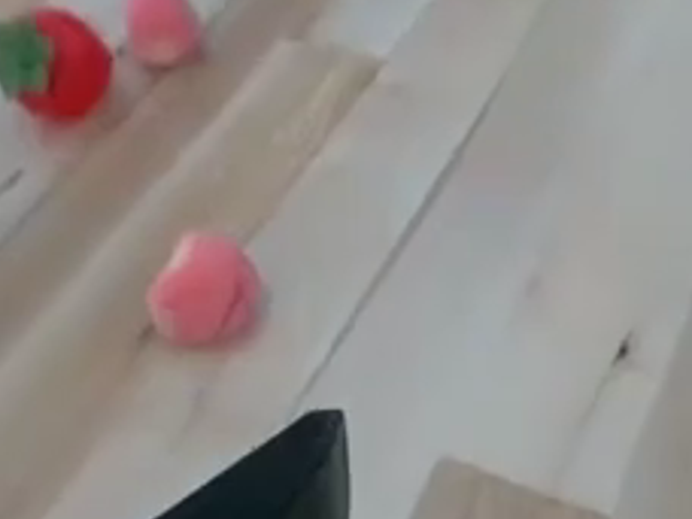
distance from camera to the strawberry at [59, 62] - 35 cm
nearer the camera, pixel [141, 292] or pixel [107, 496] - pixel [107, 496]
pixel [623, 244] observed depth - 30 cm
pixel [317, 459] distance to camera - 9 cm
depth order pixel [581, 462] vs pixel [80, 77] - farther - pixel [80, 77]
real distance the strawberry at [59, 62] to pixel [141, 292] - 9 cm
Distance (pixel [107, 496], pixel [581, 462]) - 13 cm
